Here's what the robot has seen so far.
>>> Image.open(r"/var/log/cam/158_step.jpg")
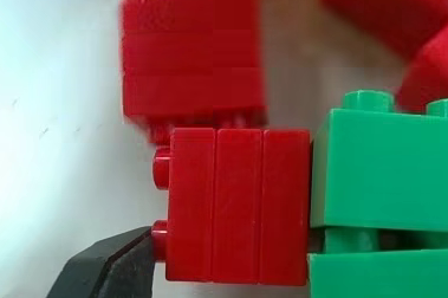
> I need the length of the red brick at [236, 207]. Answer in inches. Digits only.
1.2
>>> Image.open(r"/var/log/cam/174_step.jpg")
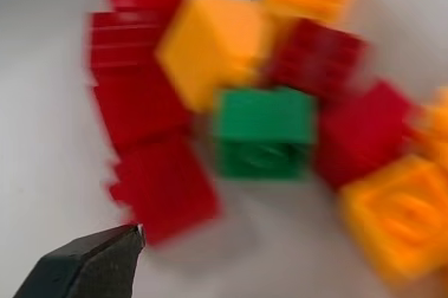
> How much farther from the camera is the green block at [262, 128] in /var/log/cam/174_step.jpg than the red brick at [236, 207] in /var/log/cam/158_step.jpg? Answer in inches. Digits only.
2.1
